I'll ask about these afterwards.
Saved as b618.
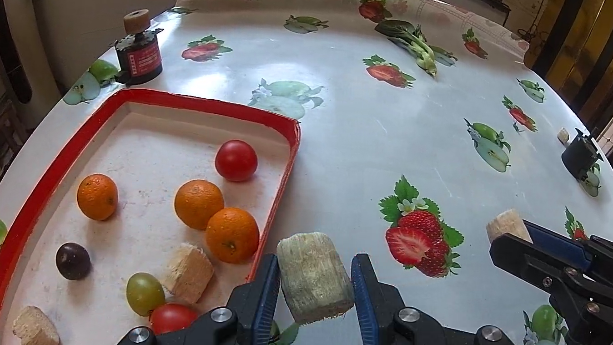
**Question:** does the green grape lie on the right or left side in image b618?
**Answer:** left

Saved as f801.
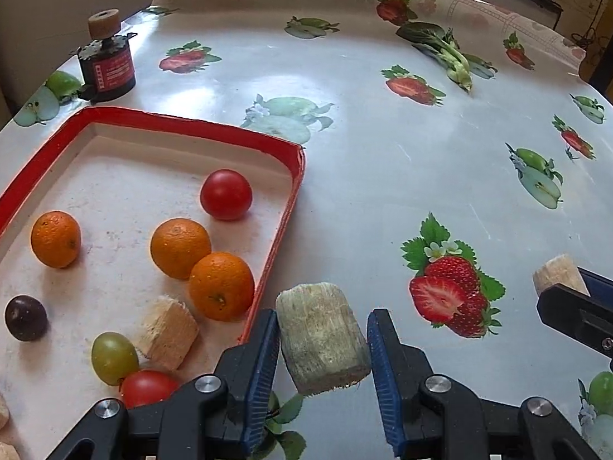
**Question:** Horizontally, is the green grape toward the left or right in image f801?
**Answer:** left

